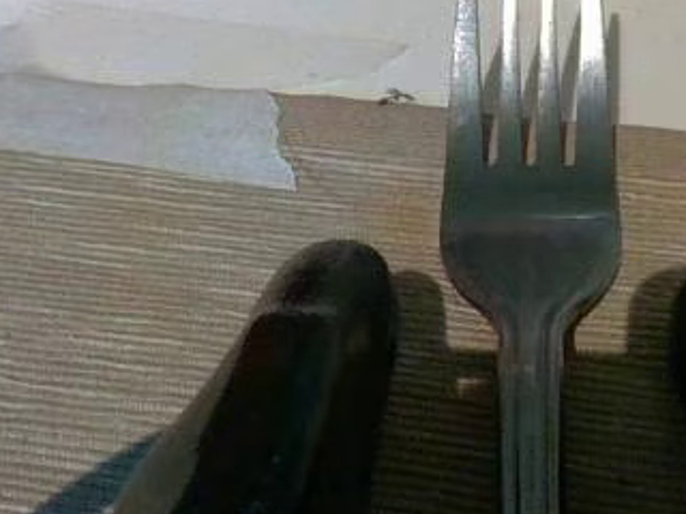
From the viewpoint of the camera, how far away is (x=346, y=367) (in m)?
0.085

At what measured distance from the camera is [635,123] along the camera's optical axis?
132mm

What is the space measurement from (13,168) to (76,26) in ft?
0.139

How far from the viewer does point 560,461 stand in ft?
0.310

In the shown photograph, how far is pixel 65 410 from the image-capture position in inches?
4.51

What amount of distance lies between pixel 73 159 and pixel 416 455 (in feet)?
0.263

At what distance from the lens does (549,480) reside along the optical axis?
0.303 ft

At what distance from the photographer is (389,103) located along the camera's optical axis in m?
0.144

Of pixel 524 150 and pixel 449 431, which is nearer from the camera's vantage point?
pixel 449 431

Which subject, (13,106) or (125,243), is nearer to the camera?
(125,243)

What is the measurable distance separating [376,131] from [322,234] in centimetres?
2.3

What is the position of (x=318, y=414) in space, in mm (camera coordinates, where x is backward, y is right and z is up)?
(-76, -2, -14)

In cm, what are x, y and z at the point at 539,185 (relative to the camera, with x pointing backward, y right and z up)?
(-12.7, 3.0, 1.1)

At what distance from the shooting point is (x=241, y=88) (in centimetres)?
15.5

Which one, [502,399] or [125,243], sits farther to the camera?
[125,243]

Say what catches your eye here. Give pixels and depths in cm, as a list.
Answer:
- fork (528,174): 12.9 cm

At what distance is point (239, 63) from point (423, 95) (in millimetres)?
36

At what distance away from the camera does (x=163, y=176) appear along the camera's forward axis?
14.1cm
